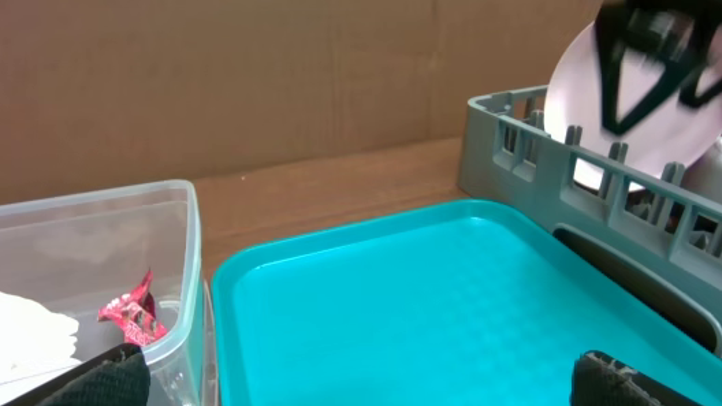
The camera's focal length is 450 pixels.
The gripper needs to line up with the grey dish rack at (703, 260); what side-to-side move does that take? In cm, please. Use signs: + is right.
22.7

what's the forward distance to the grey dish rack from the fingertips along the tool axis
In cm, please.
17.8

